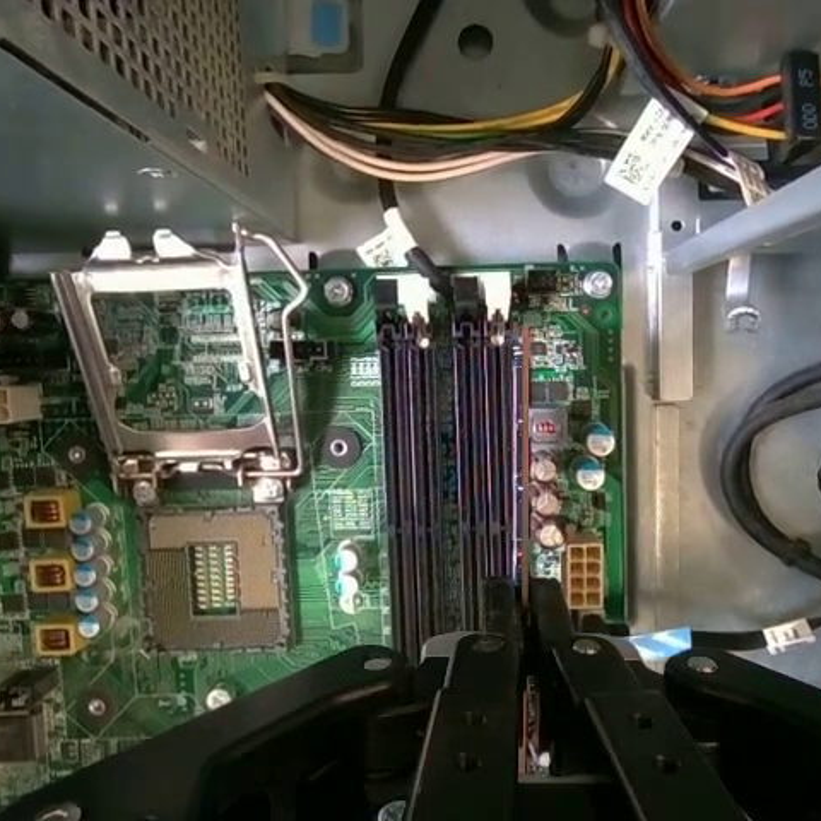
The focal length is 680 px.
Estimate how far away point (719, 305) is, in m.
0.20
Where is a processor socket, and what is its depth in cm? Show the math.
Location: (209, 592)
Opposite edges: (146, 581), (283, 577)
Size in the image = √((283 - 146)² + (581 - 577)²) = 137 px
Physical size ≈ 3.9 cm
Depth = focal length · physical size / size in the image = 680 · 3.9 / 137 = 19.4 cm
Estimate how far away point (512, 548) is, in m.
0.18
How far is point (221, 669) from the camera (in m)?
0.20
